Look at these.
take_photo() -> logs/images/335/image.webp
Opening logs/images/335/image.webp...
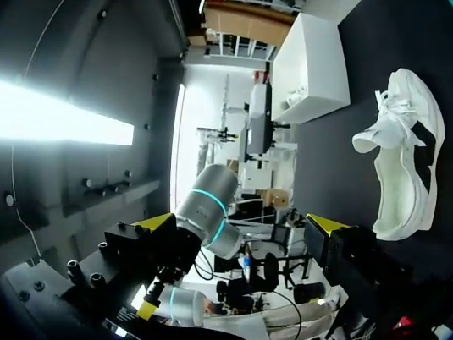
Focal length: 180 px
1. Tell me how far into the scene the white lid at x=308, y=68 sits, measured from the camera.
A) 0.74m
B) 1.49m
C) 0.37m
C) 0.37m
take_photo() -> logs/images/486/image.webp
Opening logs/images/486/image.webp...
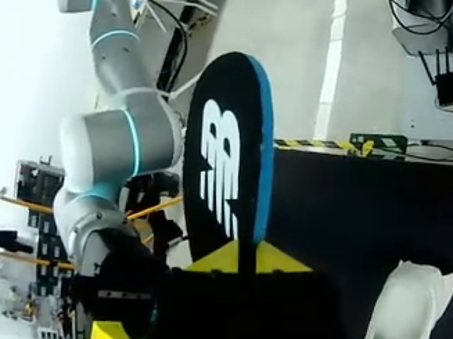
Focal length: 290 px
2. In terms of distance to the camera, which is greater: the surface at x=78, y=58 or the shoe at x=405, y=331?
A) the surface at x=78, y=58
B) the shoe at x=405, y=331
A) the surface at x=78, y=58
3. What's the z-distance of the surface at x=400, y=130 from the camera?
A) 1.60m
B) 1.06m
B) 1.06m
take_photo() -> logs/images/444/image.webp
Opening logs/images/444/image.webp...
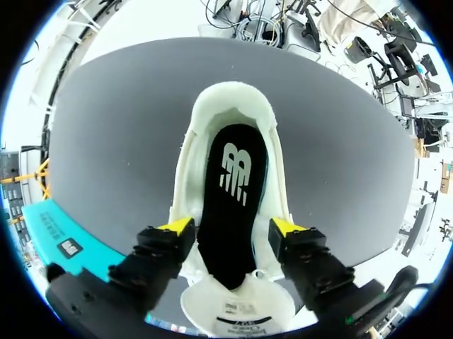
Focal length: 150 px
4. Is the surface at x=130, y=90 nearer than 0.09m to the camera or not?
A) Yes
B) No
B) No
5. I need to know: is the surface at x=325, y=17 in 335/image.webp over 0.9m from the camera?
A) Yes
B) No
A) Yes
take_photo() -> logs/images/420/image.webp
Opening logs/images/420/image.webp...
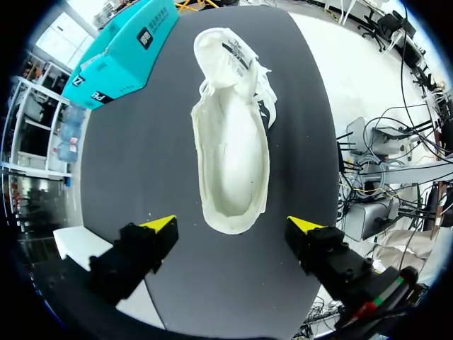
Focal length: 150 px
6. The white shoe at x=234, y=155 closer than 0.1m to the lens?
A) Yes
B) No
B) No
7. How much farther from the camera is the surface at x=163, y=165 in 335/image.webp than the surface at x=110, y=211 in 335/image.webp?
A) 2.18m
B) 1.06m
A) 2.18m
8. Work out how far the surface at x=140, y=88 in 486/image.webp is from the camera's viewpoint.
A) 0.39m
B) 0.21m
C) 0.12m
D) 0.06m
A) 0.39m
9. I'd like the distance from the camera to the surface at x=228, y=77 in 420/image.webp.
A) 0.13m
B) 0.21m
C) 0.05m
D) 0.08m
A) 0.13m
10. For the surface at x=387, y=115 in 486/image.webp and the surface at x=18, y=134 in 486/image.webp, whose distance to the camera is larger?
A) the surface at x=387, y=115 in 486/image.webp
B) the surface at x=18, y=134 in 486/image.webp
B) the surface at x=18, y=134 in 486/image.webp
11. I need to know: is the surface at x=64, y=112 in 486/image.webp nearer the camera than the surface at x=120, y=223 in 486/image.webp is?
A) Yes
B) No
B) No
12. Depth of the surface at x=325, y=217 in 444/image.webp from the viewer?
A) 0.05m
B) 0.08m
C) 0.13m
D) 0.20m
D) 0.20m
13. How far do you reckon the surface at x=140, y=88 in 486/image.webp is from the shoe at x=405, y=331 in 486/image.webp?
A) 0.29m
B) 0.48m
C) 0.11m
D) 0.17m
B) 0.48m
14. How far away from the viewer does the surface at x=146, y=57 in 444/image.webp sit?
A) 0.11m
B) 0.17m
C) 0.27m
B) 0.17m
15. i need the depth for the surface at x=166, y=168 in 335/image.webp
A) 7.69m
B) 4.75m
B) 4.75m
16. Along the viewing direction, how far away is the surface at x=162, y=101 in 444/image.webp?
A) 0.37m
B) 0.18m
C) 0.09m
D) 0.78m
B) 0.18m
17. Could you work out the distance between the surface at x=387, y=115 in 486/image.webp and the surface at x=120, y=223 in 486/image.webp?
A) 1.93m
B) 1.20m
B) 1.20m
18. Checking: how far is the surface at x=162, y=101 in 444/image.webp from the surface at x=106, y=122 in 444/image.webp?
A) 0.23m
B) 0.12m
B) 0.12m
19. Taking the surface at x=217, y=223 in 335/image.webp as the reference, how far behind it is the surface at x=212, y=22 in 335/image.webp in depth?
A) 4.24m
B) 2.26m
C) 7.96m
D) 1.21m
B) 2.26m
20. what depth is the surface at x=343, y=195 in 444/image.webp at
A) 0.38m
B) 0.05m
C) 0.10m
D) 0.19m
D) 0.19m
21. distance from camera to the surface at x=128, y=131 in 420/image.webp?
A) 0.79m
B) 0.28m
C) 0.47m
B) 0.28m
